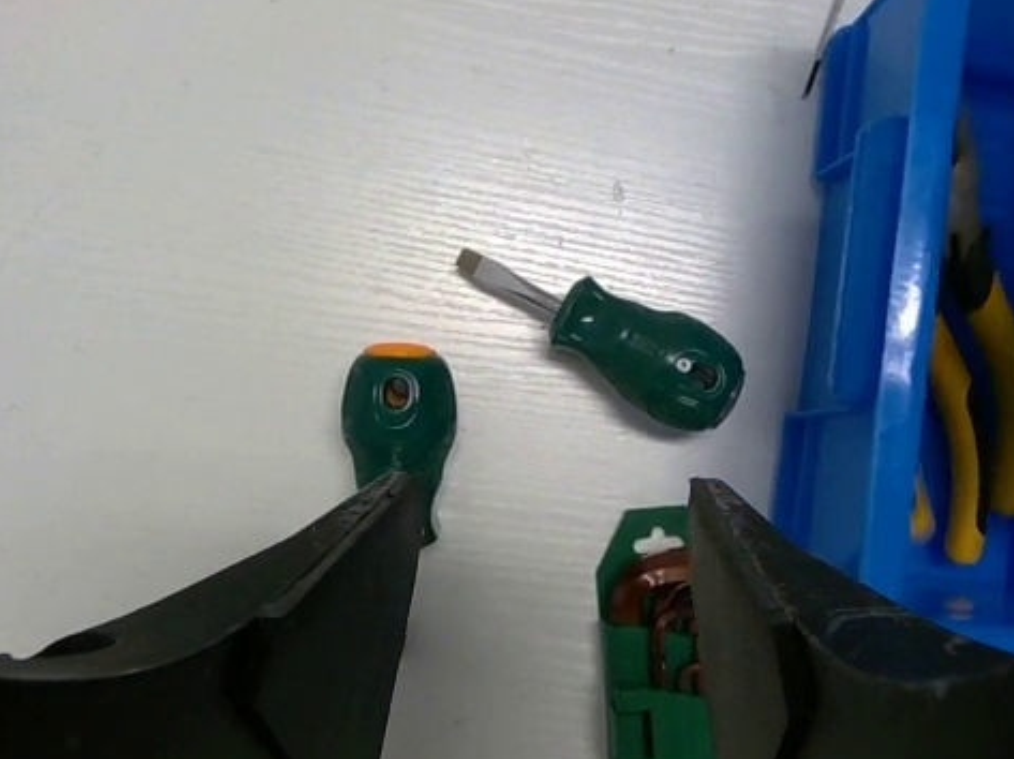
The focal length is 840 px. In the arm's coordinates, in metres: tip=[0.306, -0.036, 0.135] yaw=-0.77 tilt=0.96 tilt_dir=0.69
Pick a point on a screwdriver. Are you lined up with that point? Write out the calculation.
Screwdriver: pixel (665, 361)
Spot straight below the gripper: (508, 479)
Error right in the image: about 0.044 m
Error up in the image: about 0.035 m
Image right, in the arm's axes = (cos(yaw), sin(yaw)) = (cos(-0.77), sin(-0.77)) = (0.718, -0.696)
Image up, in the arm's axes = (-sin(yaw), cos(yaw)) = (0.696, 0.718)
Move = error right * image right + error up * image up = 0.044 * (0.718, -0.696) + 0.035 * (0.696, 0.718) = (0.056, -0.005) m
Target = tip + move = (0.306, -0.036) + (0.056, -0.005) = (0.362, -0.041) m
Distance to move = sqrt(0.056^2 + (-0.005)^2) = 0.056 m
Lined up (within 0.02 m)? 0.056 >= 0.02, so no
